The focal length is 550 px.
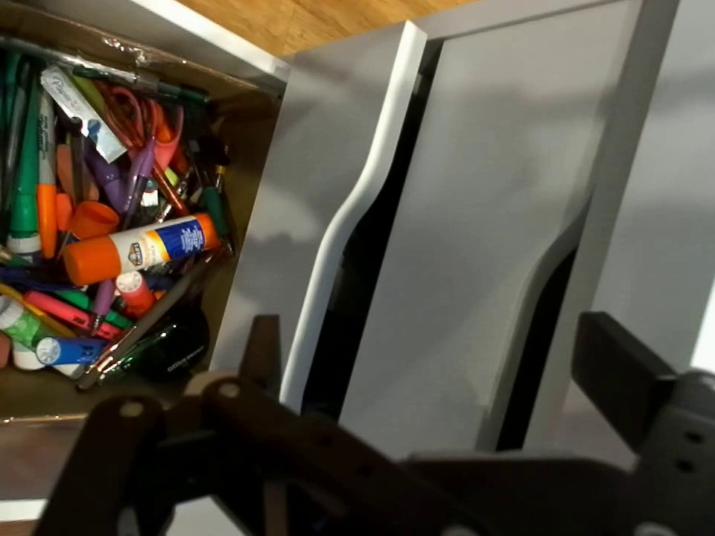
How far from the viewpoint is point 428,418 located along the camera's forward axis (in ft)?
0.793

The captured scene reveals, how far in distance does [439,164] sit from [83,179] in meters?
0.234

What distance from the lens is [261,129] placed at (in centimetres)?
38.3

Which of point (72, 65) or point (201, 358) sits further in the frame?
point (201, 358)

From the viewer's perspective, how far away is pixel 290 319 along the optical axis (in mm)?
293

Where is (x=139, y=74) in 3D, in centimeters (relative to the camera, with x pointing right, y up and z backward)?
(-14.5, 12.9, -35.5)

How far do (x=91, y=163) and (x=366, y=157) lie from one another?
0.674 ft

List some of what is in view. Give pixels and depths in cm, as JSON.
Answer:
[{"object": "drawer fronts", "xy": [485, 171], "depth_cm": 25.3}]

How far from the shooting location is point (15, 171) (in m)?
0.328

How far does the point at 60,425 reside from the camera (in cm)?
39.5

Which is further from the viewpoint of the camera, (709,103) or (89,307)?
(89,307)

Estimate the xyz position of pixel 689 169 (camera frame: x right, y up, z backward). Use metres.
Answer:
(0.102, 0.031, -0.176)

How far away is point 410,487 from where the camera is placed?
7.8 centimetres

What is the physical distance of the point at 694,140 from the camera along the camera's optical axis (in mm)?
177

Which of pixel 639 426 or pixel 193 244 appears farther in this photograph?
pixel 193 244

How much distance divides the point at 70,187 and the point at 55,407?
14.6 centimetres

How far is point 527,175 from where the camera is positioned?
0.772 ft

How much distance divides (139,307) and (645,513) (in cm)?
35.1
